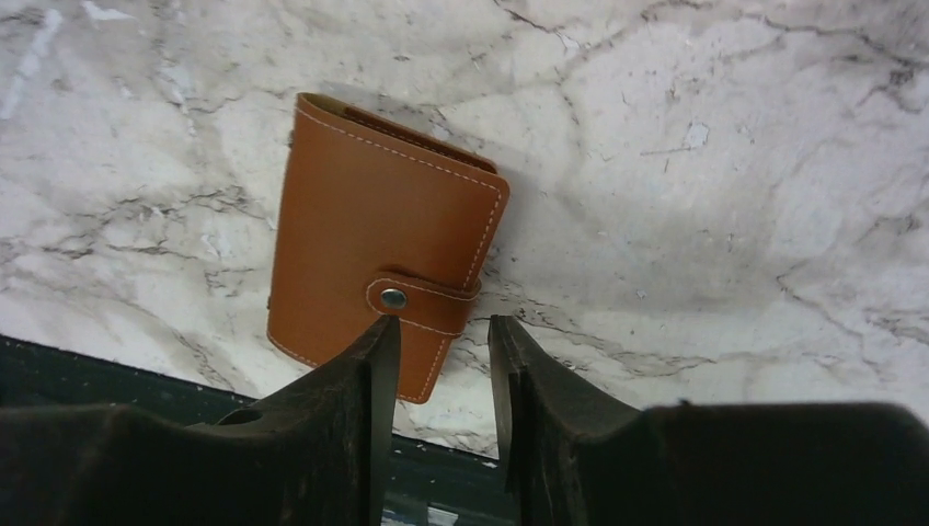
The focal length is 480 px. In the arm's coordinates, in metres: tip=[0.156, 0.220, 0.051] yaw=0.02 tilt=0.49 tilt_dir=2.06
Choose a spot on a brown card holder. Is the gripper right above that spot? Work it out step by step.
Brown card holder: at (394, 199)
Going straight down, the gripper lands at: (462, 293)
Error right in the image ≈ -0.022 m
Error up in the image ≈ 0.033 m
Image right, in the arm's axes = (cos(yaw), sin(yaw)) = (cos(0.02), sin(0.02)) = (1.000, 0.020)
Image up, in the arm's axes = (-sin(yaw), cos(yaw)) = (-0.020, 1.000)
Move = error right × image right + error up × image up = -0.022 × (1.000, 0.020) + 0.033 × (-0.020, 1.000) = (-0.023, 0.033) m
Goal = tip + move = (0.156, 0.220) + (-0.023, 0.033) = (0.133, 0.253) m
Length of the move = √((-0.023)² + 0.033²) = 0.040 m
Lined up (within 0.02 m)? 0.040 ≥ 0.02, so no
